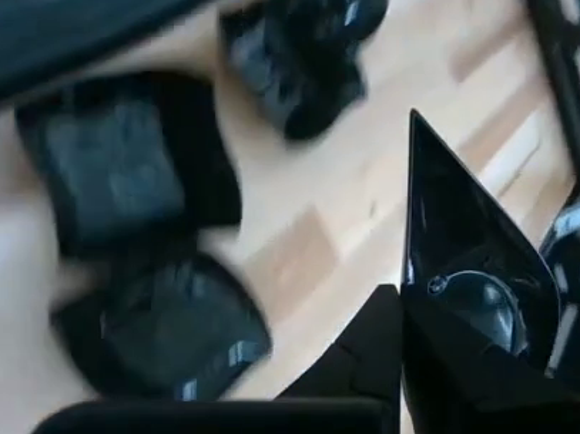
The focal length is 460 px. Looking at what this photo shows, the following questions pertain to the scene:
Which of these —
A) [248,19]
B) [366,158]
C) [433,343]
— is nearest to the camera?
[433,343]

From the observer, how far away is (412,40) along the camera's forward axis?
38.0 cm

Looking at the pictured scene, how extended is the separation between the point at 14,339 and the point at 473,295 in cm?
19.2

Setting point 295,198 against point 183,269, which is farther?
point 295,198

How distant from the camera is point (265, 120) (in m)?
0.291

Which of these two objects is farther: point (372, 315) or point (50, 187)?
point (50, 187)

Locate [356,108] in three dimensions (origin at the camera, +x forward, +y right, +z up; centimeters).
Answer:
(33.7, 5.0, 7.9)

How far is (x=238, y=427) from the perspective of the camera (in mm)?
36

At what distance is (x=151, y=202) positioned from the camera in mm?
235

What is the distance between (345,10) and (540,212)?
347 mm

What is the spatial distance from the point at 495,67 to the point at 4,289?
0.458 m

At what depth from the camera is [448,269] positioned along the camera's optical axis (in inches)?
4.63

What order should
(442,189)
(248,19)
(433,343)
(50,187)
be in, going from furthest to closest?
(248,19), (50,187), (442,189), (433,343)

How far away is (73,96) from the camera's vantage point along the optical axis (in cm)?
22.1

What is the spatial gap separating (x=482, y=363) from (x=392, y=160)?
303mm

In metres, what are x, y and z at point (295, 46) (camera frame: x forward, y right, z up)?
(0.276, 0.004, 0.100)

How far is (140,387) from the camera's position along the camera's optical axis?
0.747 ft

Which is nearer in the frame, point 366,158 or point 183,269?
point 183,269

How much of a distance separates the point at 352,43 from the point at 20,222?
0.705 ft

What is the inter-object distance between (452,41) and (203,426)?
0.450 meters

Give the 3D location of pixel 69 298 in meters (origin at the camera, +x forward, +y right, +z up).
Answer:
(0.224, -0.098, -0.037)

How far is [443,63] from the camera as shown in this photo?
0.405m

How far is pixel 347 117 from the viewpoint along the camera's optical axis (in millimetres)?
330
